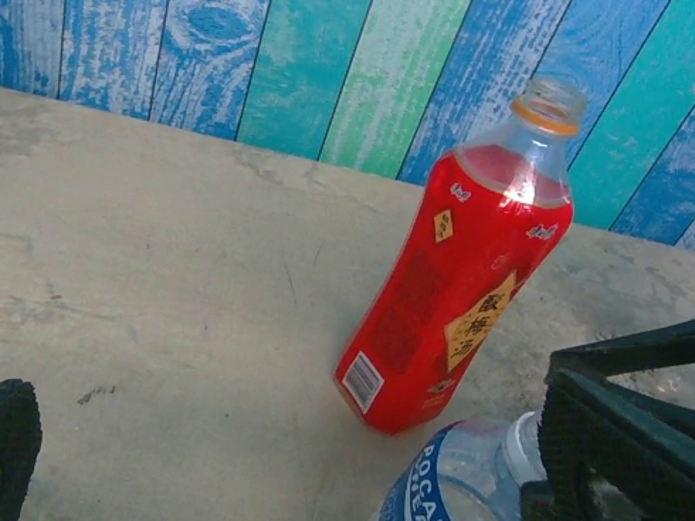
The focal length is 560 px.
To bring the tool in line with the red bottle at (446,286), nudge it right.
Ignoring sideways offset, the red bottle at (446,286) is ahead of the fingertips along the gripper's axis by 16 centimeters.
Centering the tool tip on the barcode at (363,379) calls for a sideways translation of 5 centimeters right.
The fingertips would come level with the barcode at (363,379) after a forward move of 18 centimeters.
